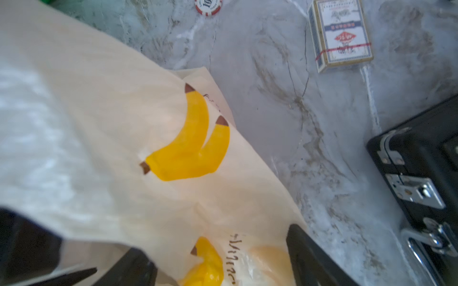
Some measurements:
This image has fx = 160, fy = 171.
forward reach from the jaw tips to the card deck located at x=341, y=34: 6.9 inches
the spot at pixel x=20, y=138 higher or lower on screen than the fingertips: higher
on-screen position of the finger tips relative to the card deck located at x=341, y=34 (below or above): below
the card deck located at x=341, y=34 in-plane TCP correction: 5.7 inches right; 4.4 inches up
